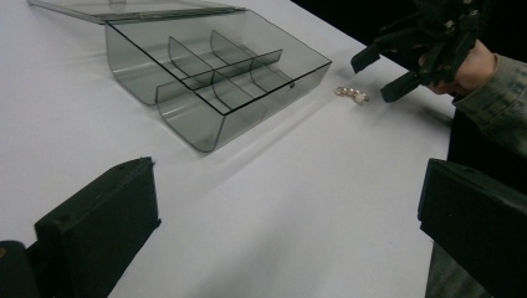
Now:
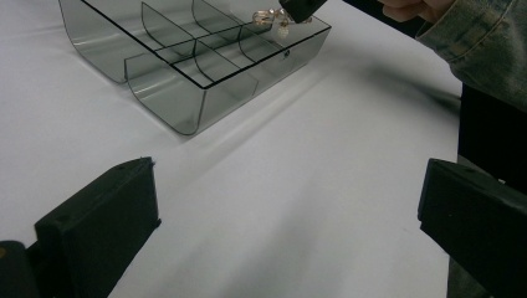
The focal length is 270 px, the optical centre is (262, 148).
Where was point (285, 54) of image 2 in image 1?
[290, 86]
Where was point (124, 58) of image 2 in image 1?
[157, 86]
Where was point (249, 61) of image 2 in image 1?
[260, 90]
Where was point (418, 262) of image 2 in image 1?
[400, 272]
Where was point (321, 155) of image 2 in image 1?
[319, 175]
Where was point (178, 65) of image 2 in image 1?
[198, 91]
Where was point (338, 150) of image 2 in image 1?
[334, 171]
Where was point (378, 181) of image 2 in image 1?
[369, 200]
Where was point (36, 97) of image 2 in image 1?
[82, 115]
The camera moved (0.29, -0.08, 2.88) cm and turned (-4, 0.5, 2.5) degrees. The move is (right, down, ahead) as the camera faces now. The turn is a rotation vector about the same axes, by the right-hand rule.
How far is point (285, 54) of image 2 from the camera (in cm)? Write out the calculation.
Match in image 1: (290, 86)
Lens distortion: small
Without the rotation = (290, 86) rotated by (4, -0.5, -2.5) degrees = (285, 65)
Shift in y = 65 - 54 = 11 px
Pixels from centre = 65 - 148 = -83 px
Depth = (focal length * move down - pixels from centre * move ahead) / shift = (270 * (-0.08) - (-83) * 2.88) / 11 = (-21.6 - (-239.04)) / 11 = 217.44 / 11 = 19.8 cm
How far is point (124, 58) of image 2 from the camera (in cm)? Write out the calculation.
Match in image 1: (157, 86)
Lens distortion: small
Without the rotation = (157, 86) rotated by (4, -0.5, -2.5) degrees = (149, 70)
Shift in x = 149 - 124 = 25 px
Pixels from centre = 149 - 262 = -113 px
Depth = (focal length * move right - pixels from centre * move ahead) / shift = (270 * 0.29 - (-113) * 2.88) / 25 = (78.3 - (-325.44)) / 25 = 403.74 / 25 = 16.1 cm
